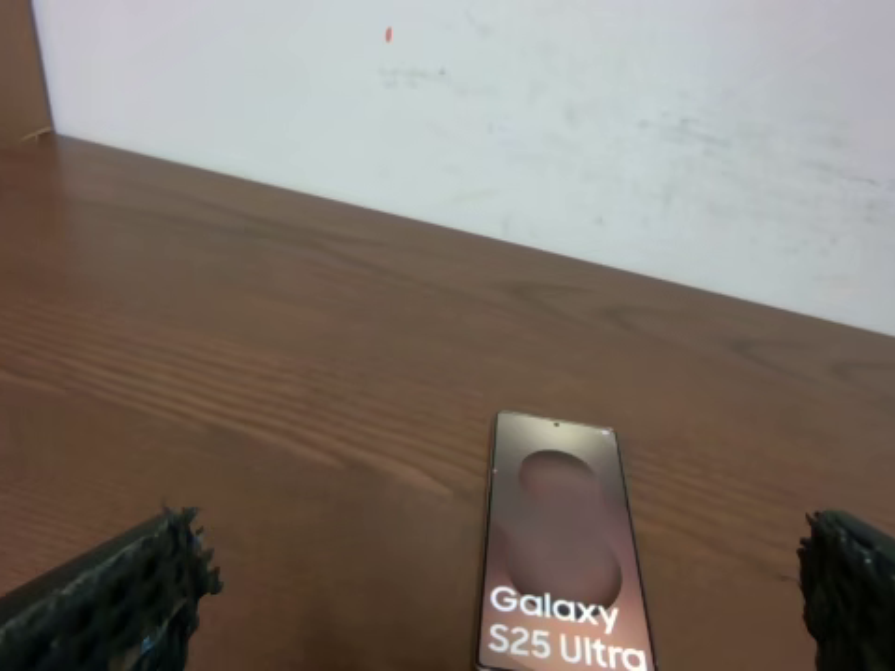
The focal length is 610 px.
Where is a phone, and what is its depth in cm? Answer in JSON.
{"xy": [564, 612], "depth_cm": 26.2}
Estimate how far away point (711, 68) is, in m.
0.516
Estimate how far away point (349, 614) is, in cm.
25.4
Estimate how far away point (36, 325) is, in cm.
37.1
